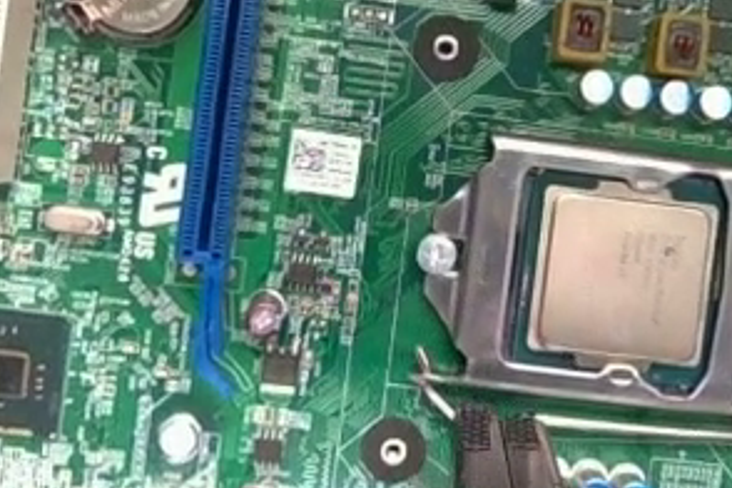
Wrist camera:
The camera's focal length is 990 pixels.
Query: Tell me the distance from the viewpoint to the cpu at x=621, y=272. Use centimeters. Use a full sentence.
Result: From the lens, the cpu at x=621, y=272 is about 18.0 centimeters away.
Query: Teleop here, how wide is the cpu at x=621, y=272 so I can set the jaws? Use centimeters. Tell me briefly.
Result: In reality, the cpu at x=621, y=272 is 3.2 centimeters wide.
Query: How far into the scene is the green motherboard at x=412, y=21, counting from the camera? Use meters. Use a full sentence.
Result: Looking through the camera, the green motherboard at x=412, y=21 is about 0.183 meters away.
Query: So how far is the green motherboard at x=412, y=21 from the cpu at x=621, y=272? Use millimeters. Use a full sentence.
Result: Taking depth into account, the green motherboard at x=412, y=21 and the cpu at x=621, y=272 are 60 millimeters apart.
